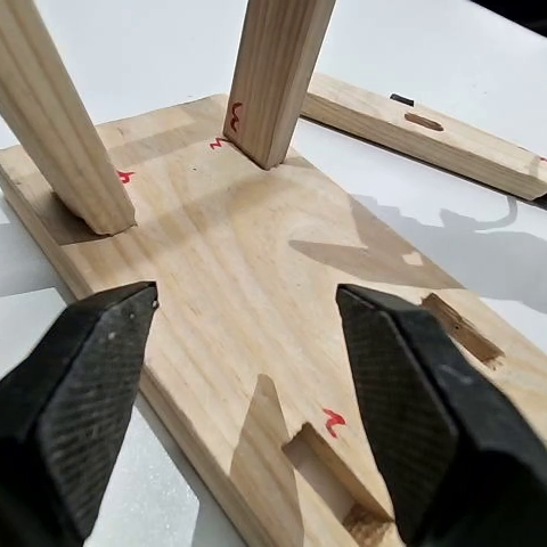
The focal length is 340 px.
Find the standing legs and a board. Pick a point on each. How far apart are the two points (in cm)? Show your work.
Standing legs: at (278, 67), depth ≈ 15.6 cm
Board: at (228, 262), depth ≈ 14.5 cm
Difference in the image plane ≈ 9.1 cm
Depth difference = 15.6 − 14.5 = 1.1 cm
Total distance = √(difference in the image plane² + depth difference²) = √(9.1² + 1.1²) = 9.2 cm
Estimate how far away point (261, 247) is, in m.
0.15
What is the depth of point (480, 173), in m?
0.26
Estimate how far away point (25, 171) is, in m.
0.15
